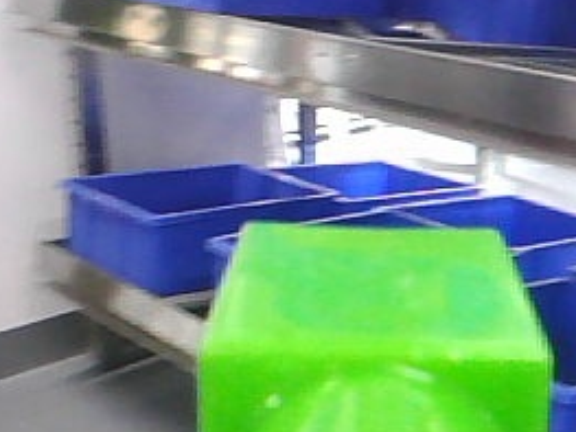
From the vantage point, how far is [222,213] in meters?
2.044

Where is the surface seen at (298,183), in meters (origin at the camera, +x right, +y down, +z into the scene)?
(0.023, -0.071, 2.337)

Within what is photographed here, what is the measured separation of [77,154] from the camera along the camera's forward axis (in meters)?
2.325

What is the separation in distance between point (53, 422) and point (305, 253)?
221.0 centimetres

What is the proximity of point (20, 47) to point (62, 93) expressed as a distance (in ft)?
0.414

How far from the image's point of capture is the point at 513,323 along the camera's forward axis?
0.103 meters

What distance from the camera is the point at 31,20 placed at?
2.053m

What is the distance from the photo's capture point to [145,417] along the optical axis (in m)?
2.254

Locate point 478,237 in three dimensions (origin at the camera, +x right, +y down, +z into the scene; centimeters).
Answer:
(2.3, 0.3, 12.8)

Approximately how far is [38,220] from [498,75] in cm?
132.7

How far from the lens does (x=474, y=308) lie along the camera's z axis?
0.105m

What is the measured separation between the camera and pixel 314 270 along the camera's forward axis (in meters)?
0.114

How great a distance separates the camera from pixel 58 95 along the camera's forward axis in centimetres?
227.6

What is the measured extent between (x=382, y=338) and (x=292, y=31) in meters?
1.428

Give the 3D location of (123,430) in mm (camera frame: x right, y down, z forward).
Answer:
(-334, 437, 2207)

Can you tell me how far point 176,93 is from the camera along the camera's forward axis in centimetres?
241.6
